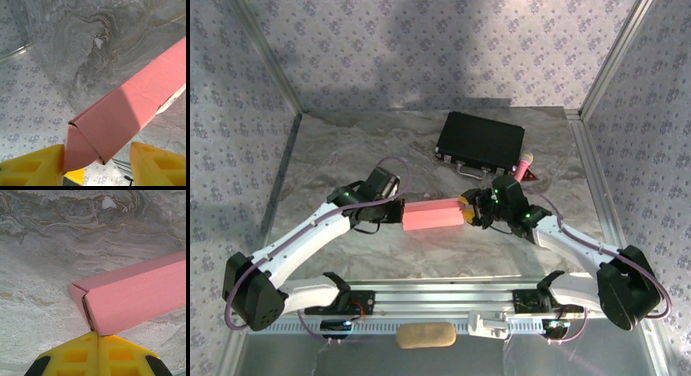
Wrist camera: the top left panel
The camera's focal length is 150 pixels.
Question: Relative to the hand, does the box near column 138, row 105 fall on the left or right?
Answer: Easy: right.

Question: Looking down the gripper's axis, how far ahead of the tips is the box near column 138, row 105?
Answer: Estimated 0.013 meters.

